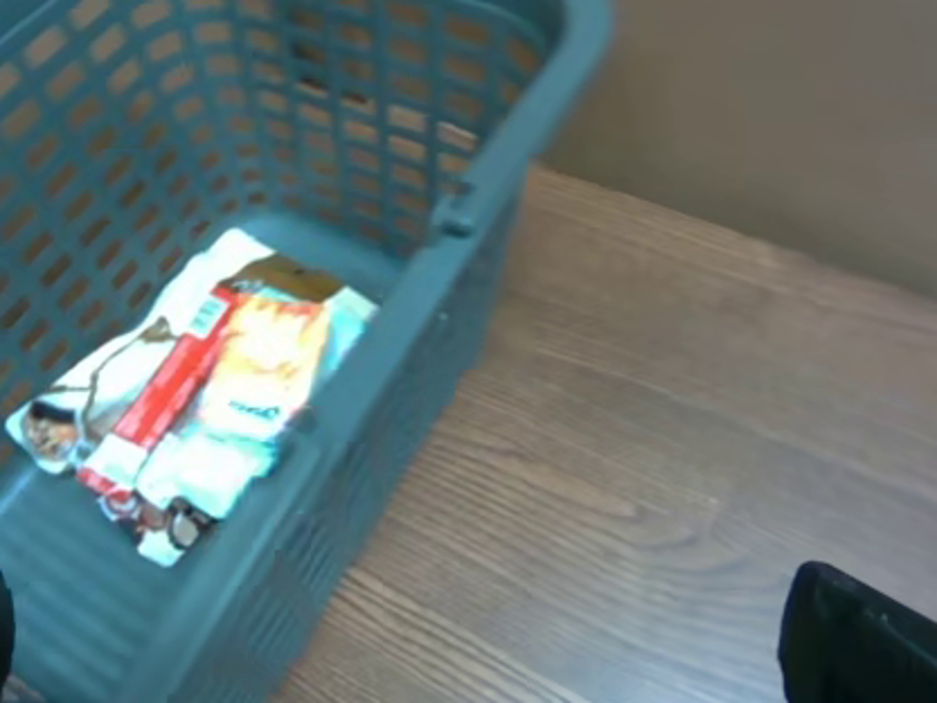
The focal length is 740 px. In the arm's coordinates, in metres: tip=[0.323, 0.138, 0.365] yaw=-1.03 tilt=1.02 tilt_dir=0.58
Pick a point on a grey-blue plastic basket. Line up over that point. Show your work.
Grey-blue plastic basket: at (530, 39)
Going straight down, the gripper lands: below the picture
Gap right in the picture ≈ 0.062 m
Gap up in the picture ≈ 0.284 m
Picture right, in the arm's axes = (cos(yaw), sin(yaw)) = (cos(-1.03), sin(-1.03)) = (0.515, -0.857)
Picture up, in the arm's axes = (-sin(yaw), cos(yaw)) = (0.857, 0.515)
Move = gap right * picture right + gap up * picture up = 0.062 * (0.515, -0.857) + 0.284 * (0.857, 0.515) = (0.275, 0.093) m
Goal = tip + move = (0.323, 0.138) + (0.275, 0.093) = (0.598, 0.231) m
Length of the move = sqrt(0.275^2 + 0.093^2) = 0.290 m
Lined up before the move (within 0.02 m)? 0.290 >= 0.02, so no
